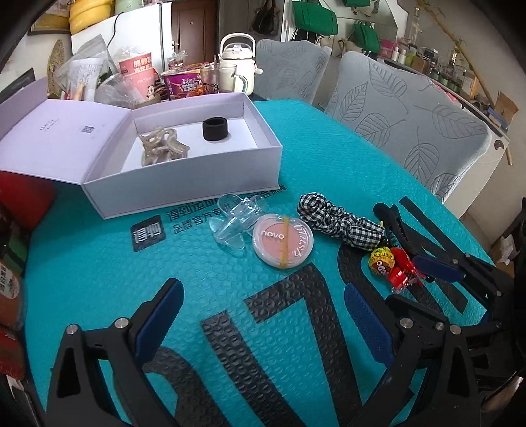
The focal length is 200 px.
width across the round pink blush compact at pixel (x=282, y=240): 5 cm
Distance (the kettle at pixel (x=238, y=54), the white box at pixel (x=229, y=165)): 41 cm
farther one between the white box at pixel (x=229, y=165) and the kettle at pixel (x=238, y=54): The kettle
